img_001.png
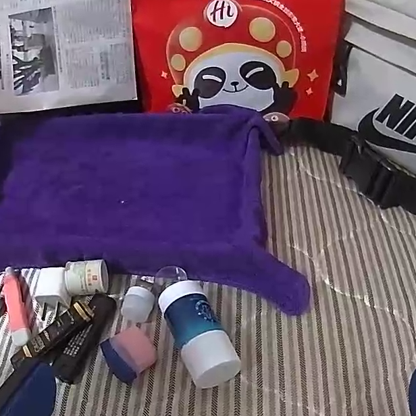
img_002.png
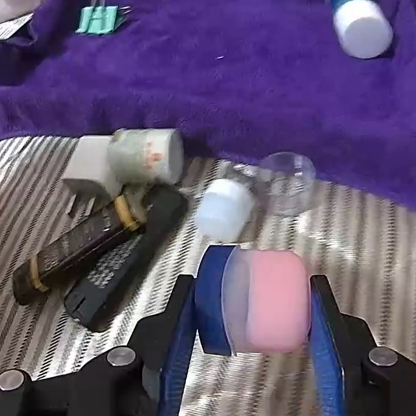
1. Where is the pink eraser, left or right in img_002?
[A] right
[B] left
A
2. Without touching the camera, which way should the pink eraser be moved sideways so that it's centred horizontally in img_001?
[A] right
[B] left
A
